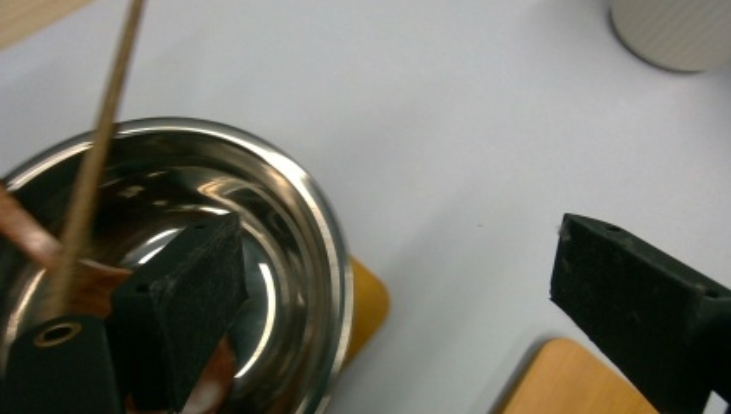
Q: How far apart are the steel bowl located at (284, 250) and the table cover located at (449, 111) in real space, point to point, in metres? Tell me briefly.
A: Best guess: 0.126 m.
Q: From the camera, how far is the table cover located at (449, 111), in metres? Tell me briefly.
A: It's about 0.219 m away.
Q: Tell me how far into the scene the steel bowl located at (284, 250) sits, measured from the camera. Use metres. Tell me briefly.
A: Approximately 0.160 m.
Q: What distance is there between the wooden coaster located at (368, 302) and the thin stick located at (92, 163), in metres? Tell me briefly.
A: About 0.120 m, straight-line.
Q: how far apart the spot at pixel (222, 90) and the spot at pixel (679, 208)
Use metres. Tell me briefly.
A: They're about 0.265 m apart.
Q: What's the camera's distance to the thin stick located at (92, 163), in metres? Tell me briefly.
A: It's roughly 0.128 m from the lens.
